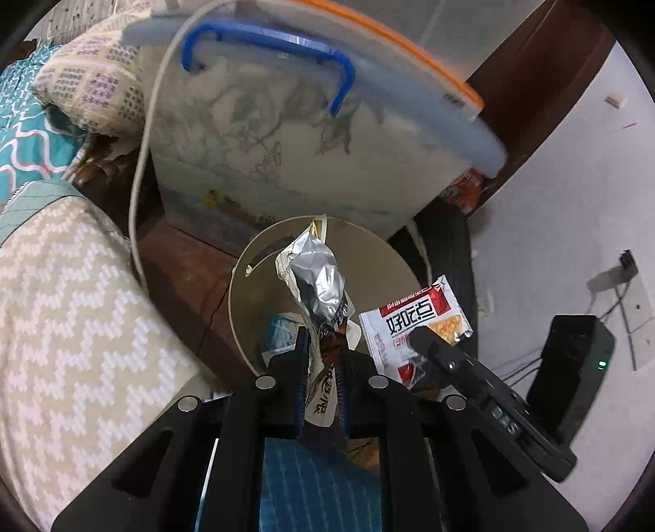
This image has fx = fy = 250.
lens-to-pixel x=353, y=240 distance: 30 centimetres
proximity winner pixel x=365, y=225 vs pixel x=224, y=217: Pixel x=365, y=225
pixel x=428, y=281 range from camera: 55 centimetres
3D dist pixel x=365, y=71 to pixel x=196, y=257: 42 centimetres
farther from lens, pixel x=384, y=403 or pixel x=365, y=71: Pixel x=365, y=71
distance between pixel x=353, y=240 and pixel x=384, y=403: 25 centimetres
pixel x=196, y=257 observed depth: 43 centimetres
